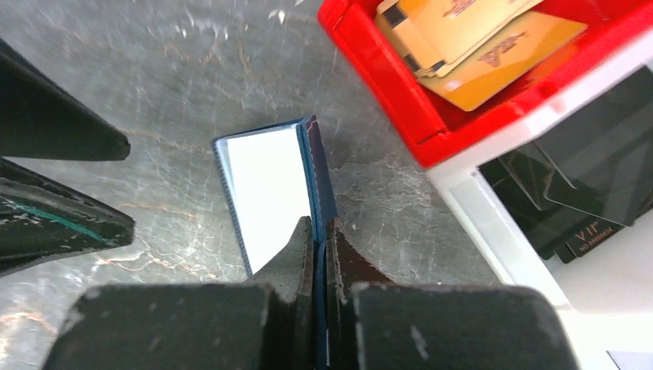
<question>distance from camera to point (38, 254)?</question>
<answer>115 mm</answer>
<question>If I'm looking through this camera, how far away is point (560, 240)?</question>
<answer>209 mm</answer>
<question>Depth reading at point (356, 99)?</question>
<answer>237 mm</answer>
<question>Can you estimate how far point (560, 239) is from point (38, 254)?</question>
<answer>267 mm</answer>
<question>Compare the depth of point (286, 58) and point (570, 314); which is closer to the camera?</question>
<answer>point (570, 314)</answer>
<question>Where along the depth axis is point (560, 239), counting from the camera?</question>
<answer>209 mm</answer>
